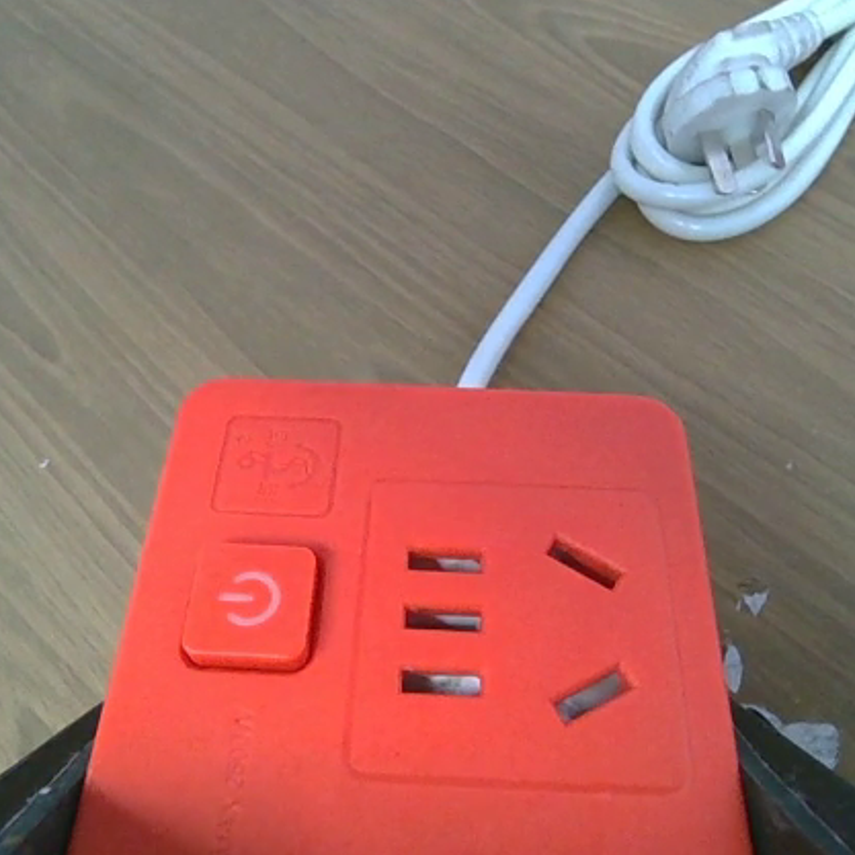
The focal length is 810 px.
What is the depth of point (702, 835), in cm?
6.8
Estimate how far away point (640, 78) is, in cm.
26.7
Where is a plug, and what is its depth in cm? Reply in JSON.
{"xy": [728, 107], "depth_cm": 21.3}
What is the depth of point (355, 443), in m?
0.089
